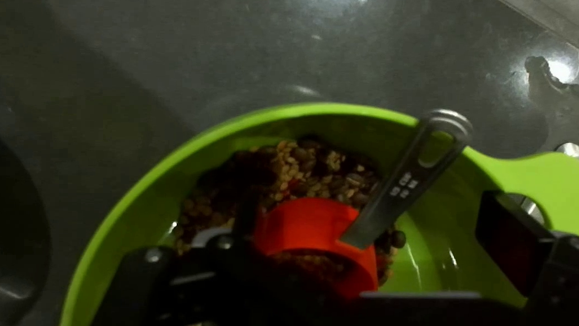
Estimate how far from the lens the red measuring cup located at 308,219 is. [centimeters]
About 19.4 centimeters from the camera.
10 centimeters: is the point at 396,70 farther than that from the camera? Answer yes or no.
yes
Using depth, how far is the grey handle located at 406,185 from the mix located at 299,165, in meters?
Just about 0.068 meters.
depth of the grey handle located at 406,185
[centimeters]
Its depth is about 15.1 centimeters.
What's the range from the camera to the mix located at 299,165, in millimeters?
Looks like 207 millimeters.
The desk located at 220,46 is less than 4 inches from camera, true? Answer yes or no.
no
